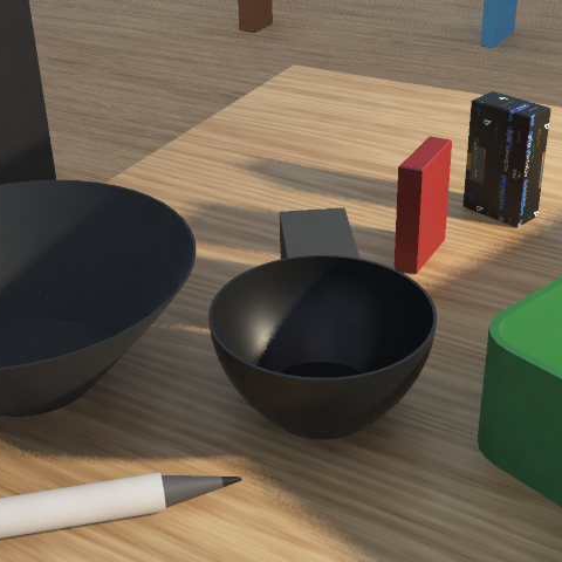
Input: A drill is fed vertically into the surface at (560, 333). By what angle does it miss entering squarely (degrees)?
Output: 90
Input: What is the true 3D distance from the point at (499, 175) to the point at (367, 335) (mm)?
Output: 156
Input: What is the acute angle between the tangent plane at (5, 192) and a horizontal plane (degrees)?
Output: 55
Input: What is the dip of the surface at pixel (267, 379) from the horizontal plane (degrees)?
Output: 86
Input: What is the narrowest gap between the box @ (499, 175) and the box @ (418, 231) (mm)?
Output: 37
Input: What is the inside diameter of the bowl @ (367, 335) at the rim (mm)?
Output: 87
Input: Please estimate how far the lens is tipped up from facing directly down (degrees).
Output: 58
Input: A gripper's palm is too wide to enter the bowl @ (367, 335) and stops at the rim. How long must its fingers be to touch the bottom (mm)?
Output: 43
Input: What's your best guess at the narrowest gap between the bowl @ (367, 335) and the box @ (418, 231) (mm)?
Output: 71
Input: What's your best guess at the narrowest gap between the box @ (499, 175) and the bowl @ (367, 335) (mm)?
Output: 141
